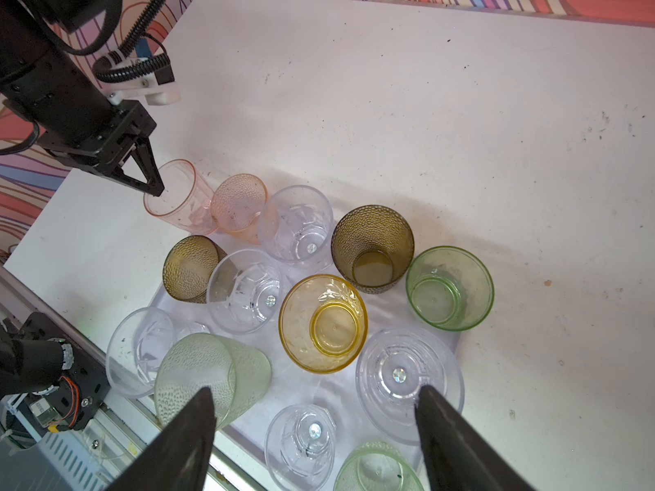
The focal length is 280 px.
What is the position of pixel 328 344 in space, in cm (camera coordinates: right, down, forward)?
(0.0, 11.1, 32.9)

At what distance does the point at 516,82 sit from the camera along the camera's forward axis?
1.339 ft

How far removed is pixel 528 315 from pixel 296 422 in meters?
0.277

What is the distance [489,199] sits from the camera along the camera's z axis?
0.360 m

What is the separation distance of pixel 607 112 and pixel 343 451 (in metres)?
0.502

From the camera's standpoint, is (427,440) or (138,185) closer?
(427,440)

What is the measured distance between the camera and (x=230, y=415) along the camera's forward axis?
231 mm

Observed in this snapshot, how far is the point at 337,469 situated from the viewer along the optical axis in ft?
0.959

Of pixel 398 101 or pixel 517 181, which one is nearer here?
pixel 517 181

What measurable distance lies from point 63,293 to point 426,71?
0.673m

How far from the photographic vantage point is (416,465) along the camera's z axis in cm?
27.6

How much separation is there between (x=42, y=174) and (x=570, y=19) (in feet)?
3.139

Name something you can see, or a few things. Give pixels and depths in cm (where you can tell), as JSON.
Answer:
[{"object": "speckled pink tumbler", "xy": [238, 201]}, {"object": "clear tumbler", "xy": [408, 377]}, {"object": "pale green tumbler", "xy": [448, 289], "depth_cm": 32.5}]

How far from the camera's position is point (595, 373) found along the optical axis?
289 millimetres

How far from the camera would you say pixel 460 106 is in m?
0.411

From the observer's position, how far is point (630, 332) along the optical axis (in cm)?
29.5

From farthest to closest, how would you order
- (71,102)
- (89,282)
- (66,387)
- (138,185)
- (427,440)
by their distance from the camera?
(89,282)
(66,387)
(138,185)
(71,102)
(427,440)

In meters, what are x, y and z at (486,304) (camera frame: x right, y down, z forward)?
(0.139, 0.048, 0.252)
